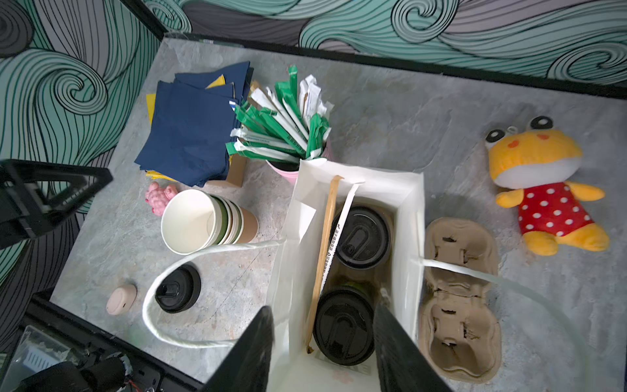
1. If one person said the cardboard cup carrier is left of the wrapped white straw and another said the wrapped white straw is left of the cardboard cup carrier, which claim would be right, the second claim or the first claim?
the second claim
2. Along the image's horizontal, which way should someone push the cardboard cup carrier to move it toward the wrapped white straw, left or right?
left
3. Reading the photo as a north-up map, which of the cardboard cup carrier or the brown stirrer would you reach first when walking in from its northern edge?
the brown stirrer
